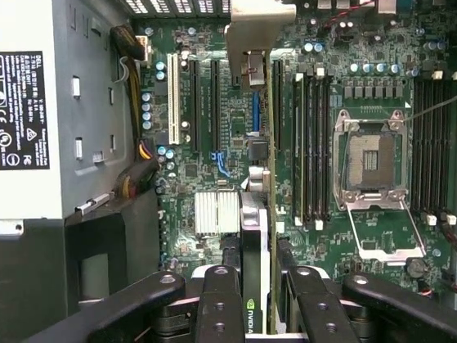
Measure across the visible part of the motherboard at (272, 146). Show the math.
Physical span ≈ 30.2 cm
Opposite edges: (156, 148), (454, 143)
Span in pixels = sqrt((454 - 156)^2 + (148 - 143)^2) = 298 px
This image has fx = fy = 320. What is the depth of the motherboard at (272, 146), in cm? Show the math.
Distance from the camera = focal length * physical span / span in pixels = 320 * 30.2 / 298 = 32.4 cm
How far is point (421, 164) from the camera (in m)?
0.328
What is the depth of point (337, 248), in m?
0.333
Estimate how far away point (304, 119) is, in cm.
31.9
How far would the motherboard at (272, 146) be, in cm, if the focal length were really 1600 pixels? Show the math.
Distance from the camera = focal length * physical span / span in pixels = 1600 * 30.2 / 298 = 162.1 cm
